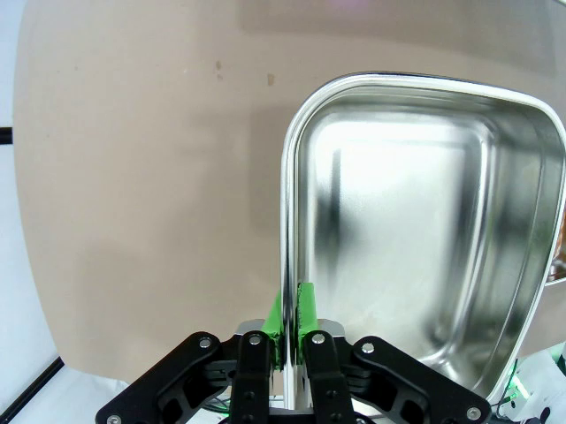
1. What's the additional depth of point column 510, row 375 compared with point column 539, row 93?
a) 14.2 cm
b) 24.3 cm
b
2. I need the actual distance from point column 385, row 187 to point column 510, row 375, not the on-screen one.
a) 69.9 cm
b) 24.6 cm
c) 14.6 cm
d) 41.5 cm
a
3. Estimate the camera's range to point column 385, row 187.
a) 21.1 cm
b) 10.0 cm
a
